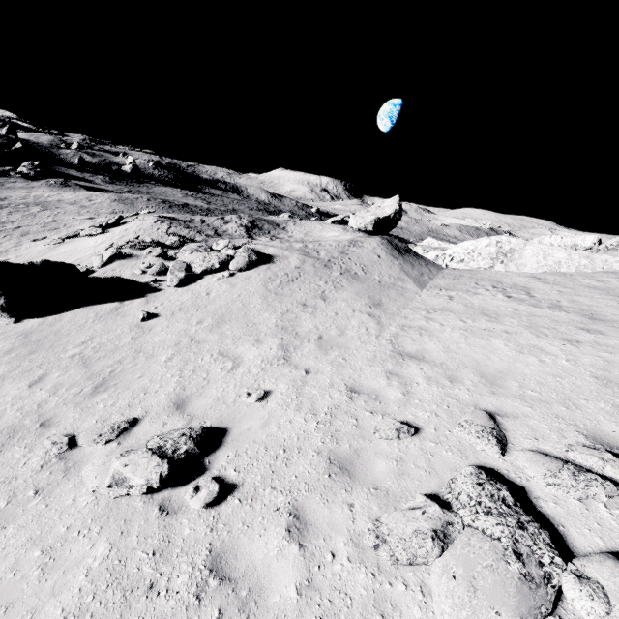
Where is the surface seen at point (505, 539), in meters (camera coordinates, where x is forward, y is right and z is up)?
(3.58, 2.27, -2.66)

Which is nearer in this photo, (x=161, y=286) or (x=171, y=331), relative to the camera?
(x=171, y=331)

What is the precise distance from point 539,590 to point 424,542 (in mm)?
1123

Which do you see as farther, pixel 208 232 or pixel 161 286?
pixel 208 232

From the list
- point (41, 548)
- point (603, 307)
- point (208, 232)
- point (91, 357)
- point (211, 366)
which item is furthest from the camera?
point (208, 232)

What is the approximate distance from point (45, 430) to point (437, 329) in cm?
1046

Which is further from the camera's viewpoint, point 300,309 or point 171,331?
point 300,309

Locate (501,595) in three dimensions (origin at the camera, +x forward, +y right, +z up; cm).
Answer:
(313, 194, -289)

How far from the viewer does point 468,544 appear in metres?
3.60

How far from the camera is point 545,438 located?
518cm

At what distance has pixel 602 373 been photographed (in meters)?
6.64

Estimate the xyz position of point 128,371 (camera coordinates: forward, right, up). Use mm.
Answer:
(8719, -5109, -1757)

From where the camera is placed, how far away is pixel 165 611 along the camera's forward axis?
3.51 metres

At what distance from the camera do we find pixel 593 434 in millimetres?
5137

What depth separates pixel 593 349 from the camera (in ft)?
25.1

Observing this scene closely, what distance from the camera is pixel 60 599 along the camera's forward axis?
3.72 m

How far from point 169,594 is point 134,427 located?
3659 mm

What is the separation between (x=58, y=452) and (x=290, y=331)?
6338mm

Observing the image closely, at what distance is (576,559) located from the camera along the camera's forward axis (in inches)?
133

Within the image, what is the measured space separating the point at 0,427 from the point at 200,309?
6.43 m

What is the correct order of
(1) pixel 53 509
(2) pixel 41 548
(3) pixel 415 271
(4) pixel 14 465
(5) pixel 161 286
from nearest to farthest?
(2) pixel 41 548
(1) pixel 53 509
(4) pixel 14 465
(5) pixel 161 286
(3) pixel 415 271

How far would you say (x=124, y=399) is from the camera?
754cm

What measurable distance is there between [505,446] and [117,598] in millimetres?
5817
